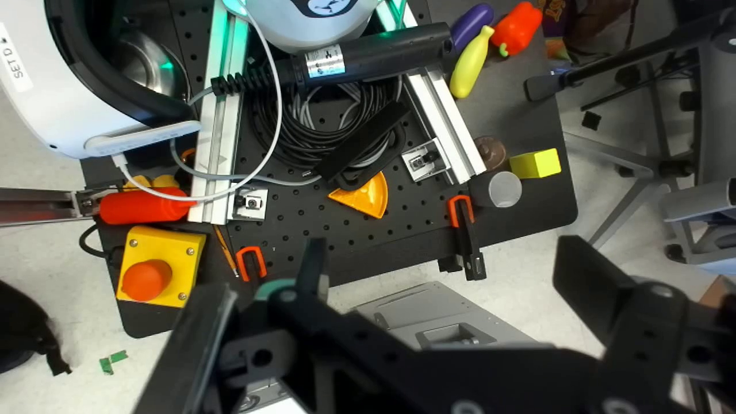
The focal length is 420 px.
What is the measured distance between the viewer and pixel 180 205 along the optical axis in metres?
0.462

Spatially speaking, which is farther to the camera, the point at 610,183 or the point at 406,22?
the point at 610,183

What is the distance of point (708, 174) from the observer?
3.105ft

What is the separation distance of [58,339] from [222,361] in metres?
1.379

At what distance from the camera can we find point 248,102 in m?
0.497

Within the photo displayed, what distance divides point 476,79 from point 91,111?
443mm

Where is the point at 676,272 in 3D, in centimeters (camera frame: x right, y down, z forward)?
(108.1, 23.0, 147.9)

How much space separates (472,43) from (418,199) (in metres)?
0.206

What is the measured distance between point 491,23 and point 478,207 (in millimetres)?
249

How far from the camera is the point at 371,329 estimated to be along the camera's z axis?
9.3 centimetres

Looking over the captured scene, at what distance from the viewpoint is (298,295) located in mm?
116

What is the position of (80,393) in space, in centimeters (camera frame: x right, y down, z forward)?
(-79.9, 51.7, 117.4)

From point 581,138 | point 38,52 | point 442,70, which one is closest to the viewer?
point 38,52

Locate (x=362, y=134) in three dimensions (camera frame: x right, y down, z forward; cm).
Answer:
(-0.6, -8.6, 49.8)

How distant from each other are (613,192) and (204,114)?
140.8 centimetres

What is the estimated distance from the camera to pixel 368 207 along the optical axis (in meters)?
0.525

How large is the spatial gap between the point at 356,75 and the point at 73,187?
3.464ft

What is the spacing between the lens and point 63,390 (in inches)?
45.97

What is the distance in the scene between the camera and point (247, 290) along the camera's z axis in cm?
51.8

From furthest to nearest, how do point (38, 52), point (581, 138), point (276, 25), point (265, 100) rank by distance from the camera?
point (581, 138)
point (265, 100)
point (276, 25)
point (38, 52)

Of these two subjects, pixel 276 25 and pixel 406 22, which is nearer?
pixel 276 25

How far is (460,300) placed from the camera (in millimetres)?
1074

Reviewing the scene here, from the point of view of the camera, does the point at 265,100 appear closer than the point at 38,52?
No
